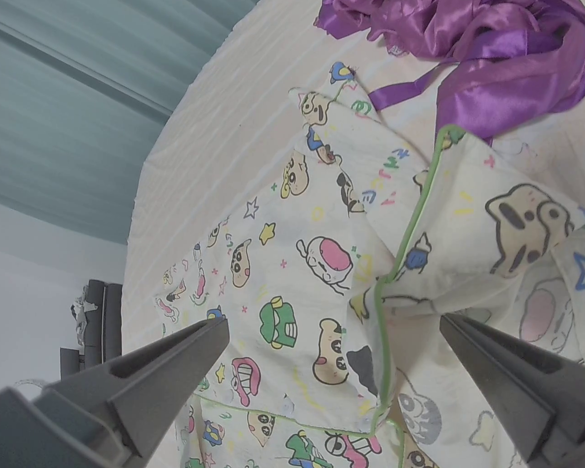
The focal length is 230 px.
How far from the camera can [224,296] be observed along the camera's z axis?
0.919ft

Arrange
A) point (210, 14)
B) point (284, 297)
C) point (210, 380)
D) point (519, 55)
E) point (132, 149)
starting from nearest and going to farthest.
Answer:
point (519, 55) → point (284, 297) → point (210, 380) → point (210, 14) → point (132, 149)

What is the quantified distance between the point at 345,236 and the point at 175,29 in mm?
1409

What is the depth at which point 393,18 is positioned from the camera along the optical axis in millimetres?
140

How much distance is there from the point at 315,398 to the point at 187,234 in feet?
1.160

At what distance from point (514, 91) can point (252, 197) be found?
26.5 centimetres

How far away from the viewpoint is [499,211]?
79mm

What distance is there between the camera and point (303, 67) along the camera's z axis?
0.280 meters

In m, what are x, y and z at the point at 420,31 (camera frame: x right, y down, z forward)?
(0.099, -0.161, 0.127)

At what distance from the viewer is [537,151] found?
86mm

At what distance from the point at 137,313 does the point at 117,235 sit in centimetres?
191.5

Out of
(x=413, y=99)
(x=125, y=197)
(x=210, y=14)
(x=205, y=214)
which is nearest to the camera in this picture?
(x=413, y=99)

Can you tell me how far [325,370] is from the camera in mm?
165

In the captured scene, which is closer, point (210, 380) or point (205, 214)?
point (210, 380)

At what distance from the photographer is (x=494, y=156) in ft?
0.282

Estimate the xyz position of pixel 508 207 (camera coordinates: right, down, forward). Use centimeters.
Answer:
(9.4, -0.9, 7.7)

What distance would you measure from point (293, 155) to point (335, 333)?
0.535ft

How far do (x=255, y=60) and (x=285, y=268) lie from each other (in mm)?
453

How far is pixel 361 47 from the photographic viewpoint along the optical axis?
207mm

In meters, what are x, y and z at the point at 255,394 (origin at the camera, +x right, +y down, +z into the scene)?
(-0.039, 0.157, 0.212)

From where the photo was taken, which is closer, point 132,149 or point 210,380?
point 210,380

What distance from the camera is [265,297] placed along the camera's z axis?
0.227 meters

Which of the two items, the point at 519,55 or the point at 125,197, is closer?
the point at 519,55
